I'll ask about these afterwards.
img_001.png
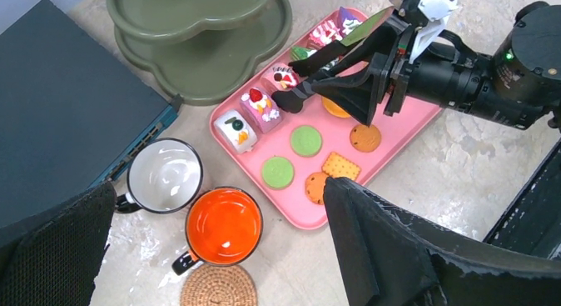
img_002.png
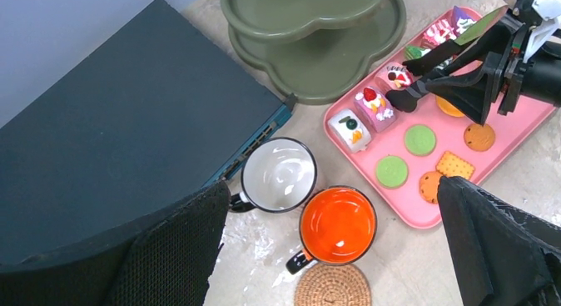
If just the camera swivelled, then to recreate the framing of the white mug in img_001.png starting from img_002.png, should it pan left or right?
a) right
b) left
a)
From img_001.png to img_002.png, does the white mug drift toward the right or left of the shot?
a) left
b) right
b)
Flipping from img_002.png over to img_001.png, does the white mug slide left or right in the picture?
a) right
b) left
b)
